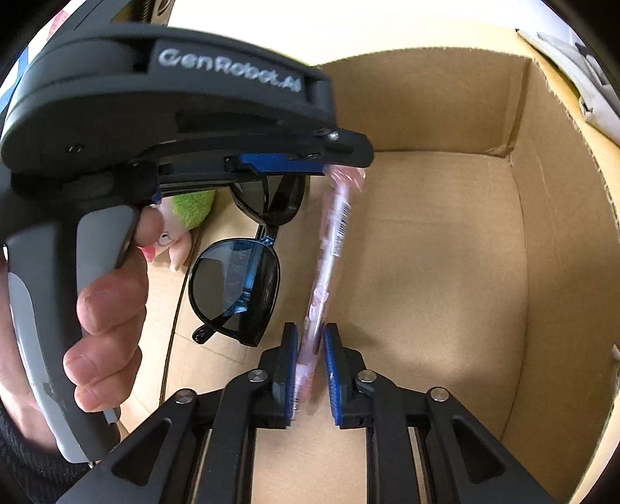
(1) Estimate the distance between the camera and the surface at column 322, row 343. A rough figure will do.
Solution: 0.12 m or so.
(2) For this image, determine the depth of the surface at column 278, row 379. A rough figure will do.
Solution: Close to 0.07 m.
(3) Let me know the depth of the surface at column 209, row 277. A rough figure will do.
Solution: Close to 0.14 m.
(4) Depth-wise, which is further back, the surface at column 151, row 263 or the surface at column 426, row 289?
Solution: It's the surface at column 151, row 263.
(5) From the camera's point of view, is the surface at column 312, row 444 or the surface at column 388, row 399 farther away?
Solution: The surface at column 312, row 444 is more distant.
